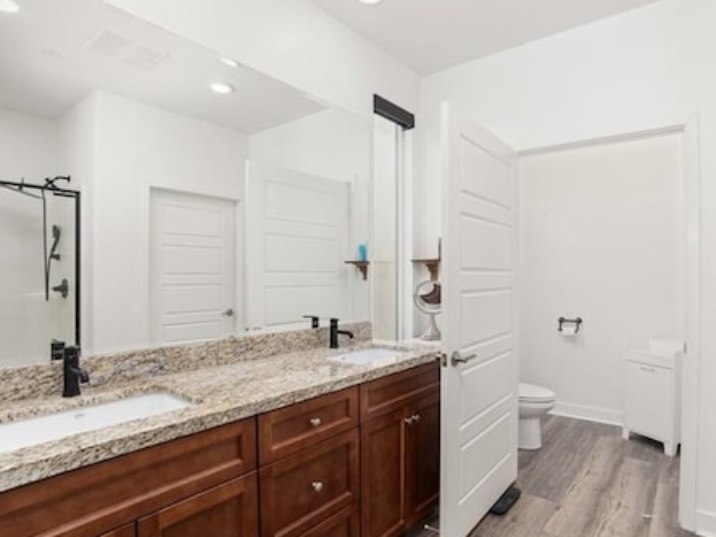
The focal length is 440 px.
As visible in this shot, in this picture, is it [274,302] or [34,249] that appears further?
[274,302]

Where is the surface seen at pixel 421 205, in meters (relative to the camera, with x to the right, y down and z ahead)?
(0.46, -0.43, 3.01)

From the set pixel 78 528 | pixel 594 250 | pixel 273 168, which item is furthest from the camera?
pixel 594 250

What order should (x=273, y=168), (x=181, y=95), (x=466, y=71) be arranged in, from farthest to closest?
(x=466, y=71), (x=273, y=168), (x=181, y=95)

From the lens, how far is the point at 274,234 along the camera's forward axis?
2.27m

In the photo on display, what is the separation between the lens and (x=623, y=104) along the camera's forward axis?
2211 millimetres

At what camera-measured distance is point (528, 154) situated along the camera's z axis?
102 inches

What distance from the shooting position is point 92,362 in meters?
1.65

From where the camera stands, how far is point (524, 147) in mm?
2540

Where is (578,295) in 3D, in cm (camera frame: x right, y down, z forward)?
(198, 25, 371)

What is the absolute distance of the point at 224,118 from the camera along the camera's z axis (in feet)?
6.59

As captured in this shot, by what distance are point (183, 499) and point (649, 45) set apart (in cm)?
283

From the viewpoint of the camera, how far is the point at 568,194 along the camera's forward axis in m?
3.77

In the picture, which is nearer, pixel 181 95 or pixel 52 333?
pixel 52 333

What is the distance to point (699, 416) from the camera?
6.41 feet

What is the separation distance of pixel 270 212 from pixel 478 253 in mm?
1057

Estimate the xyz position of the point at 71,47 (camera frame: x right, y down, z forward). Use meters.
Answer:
(-0.96, -0.75, 1.61)

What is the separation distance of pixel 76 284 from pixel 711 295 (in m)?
2.71

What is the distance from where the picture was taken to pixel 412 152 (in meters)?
3.00

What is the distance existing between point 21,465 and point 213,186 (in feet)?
4.17

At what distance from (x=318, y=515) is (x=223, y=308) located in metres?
0.95

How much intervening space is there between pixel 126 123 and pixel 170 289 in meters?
0.65

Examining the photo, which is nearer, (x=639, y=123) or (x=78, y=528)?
(x=78, y=528)
